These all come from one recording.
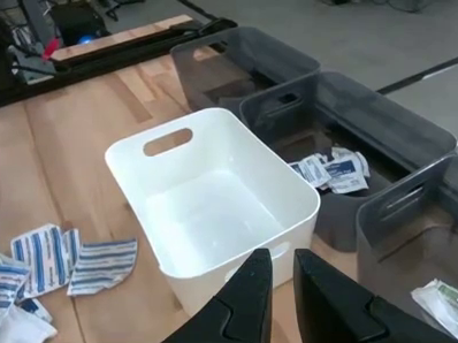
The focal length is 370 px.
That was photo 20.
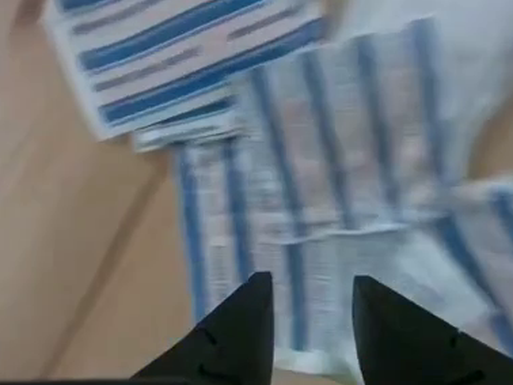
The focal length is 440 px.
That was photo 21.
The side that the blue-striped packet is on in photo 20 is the left.
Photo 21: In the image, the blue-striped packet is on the right.
